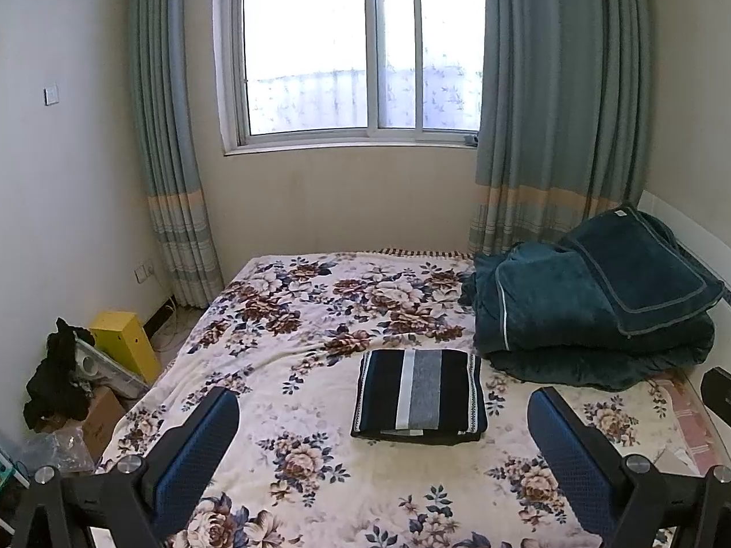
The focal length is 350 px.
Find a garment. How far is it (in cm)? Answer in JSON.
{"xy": [424, 396], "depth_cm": 82.6}
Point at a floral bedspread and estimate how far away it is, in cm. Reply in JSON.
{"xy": [316, 531], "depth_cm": 58.7}
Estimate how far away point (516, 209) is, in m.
1.65
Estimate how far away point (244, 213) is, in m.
1.92
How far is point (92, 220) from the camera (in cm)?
140.8
